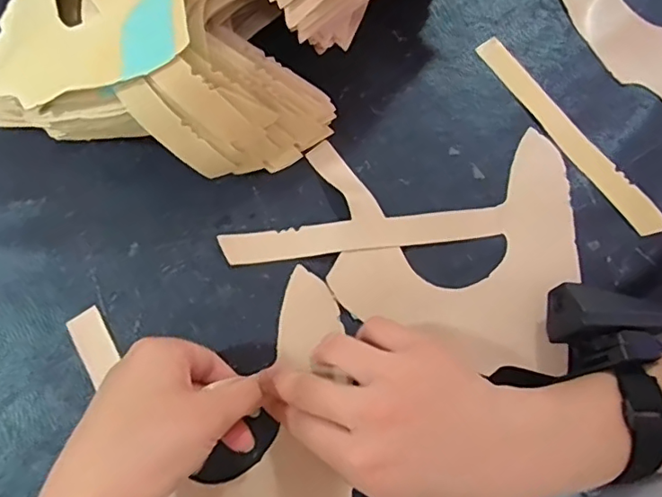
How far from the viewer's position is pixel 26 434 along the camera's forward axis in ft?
1.13

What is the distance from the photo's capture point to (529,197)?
0.34m

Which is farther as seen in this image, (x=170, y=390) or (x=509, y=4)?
(x=509, y=4)

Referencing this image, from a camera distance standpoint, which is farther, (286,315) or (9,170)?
(9,170)

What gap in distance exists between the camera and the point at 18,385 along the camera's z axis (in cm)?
35.4

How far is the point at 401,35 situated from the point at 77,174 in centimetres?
24.4

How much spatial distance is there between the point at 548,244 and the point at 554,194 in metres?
0.04

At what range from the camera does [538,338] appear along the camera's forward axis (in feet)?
1.04

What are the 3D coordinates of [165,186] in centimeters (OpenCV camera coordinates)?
(-10.7, -4.2, 37.2)

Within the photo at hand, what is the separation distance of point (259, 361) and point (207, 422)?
0.212ft

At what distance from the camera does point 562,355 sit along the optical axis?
0.31m

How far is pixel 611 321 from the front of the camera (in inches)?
11.06

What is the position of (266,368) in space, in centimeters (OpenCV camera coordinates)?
(-3.6, 6.9, 33.0)

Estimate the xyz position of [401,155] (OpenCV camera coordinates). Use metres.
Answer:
(0.049, -0.065, 0.362)

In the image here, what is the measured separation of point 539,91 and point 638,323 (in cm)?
17.5

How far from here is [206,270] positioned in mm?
357

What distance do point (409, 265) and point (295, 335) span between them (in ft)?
0.27

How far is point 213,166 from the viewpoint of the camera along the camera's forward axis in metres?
0.35

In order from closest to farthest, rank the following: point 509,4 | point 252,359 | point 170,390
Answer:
point 170,390, point 252,359, point 509,4

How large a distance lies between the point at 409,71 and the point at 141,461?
28.8 centimetres

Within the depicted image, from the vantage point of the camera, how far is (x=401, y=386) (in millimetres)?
267

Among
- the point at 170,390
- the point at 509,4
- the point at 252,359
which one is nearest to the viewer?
the point at 170,390

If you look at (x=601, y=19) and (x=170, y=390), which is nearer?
(x=170, y=390)
